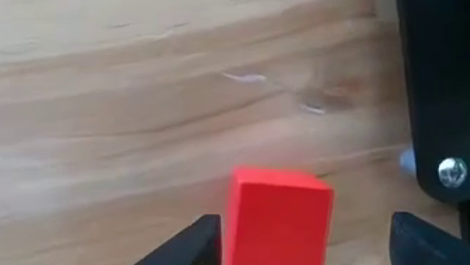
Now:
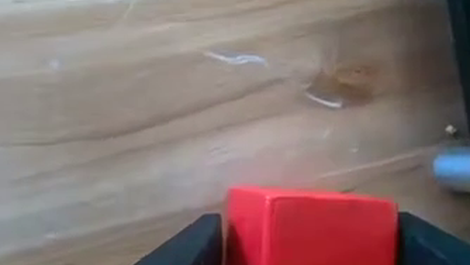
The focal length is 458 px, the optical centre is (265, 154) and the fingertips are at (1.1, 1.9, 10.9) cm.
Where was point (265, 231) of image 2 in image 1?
[237, 206]
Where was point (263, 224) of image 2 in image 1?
[237, 201]
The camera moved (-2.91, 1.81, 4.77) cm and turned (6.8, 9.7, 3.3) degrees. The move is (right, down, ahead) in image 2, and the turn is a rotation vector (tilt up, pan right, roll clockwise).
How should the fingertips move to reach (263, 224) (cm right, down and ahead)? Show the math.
In image 1: (237, 201)
Lens distortion: small
With the camera's turn undone = (237, 201) rotated by (-6.8, -9.7, -3.3) degrees = (161, 263)
Disparity in x = 161 - 263 = -102 px
Pixels from centre = 161 - 265 = -104 px
Depth = (focal length * move right - pixels from centre * move ahead) / disparity = (458 * (-2.91) - (-104) * 4.77) / (-102) = (-1332.78 - (-496.08)) / (-102) = -836.7 / (-102) = 8.2 cm
Right of the camera = (x - centre x) * depth / focal length = (263 - 265) * 8.2 / 458 = 0.0 cm
Down from the camera = (y - centre y) * depth / focal length = (224 - 154) * 8.2 / 458 = 1.3 cm
From the fingertips = (right, down, depth) - fingertips = (0.0, 1.3, 8.2) - (1.1, 1.9, 10.9) = (-1.1, -0.6, -2.7) cm
Between the fingers? maybe
